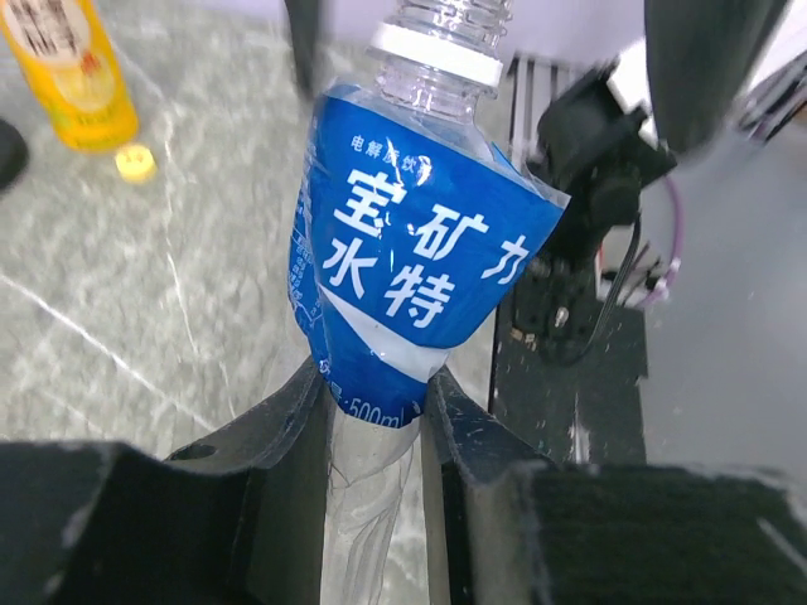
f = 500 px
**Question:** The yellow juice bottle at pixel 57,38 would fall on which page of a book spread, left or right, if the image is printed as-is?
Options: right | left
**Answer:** left

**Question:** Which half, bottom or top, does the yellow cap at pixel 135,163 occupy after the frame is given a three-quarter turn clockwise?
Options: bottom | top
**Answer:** bottom

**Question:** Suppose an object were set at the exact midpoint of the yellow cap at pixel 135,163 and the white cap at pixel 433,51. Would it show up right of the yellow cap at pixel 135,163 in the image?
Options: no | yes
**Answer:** yes

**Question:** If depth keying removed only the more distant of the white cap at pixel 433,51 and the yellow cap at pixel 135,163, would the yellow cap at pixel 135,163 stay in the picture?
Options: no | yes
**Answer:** no

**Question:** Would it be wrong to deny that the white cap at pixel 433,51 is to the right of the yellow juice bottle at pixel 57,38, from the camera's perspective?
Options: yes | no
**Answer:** yes

